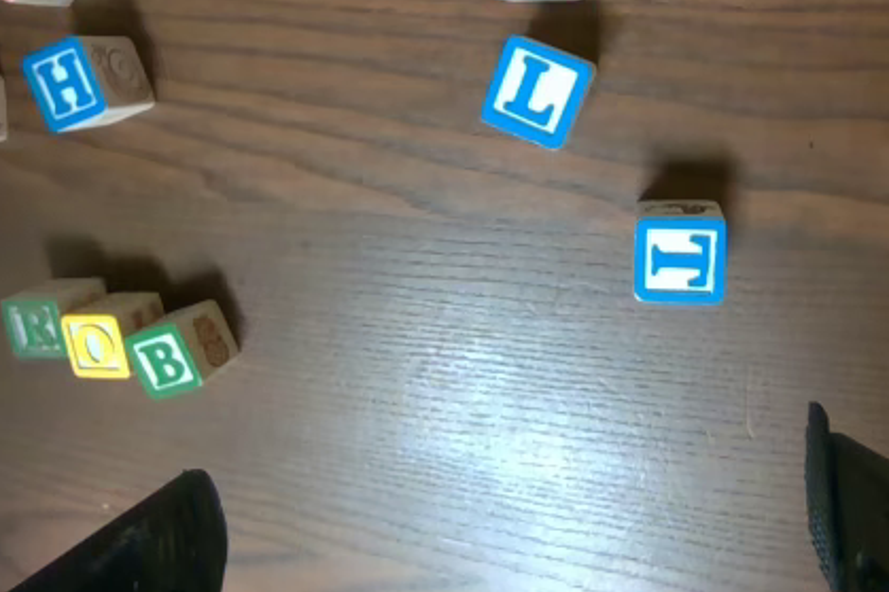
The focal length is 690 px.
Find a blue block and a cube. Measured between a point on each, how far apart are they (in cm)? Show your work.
Blue block: at (544, 77), depth ~ 22.8 cm
Cube: at (680, 225), depth ~ 23.2 cm
Difference across the image ~ 6.7 cm
Depth difference = 23.2 - 22.8 = 0.4 cm
Distance = sqrt(difference across the image**2 + depth difference**2) = sqrt(6.7**2 + 0.4**2) = 6.7 cm
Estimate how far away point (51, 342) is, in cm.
30.7
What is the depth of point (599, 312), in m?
0.279
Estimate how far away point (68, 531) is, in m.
0.382
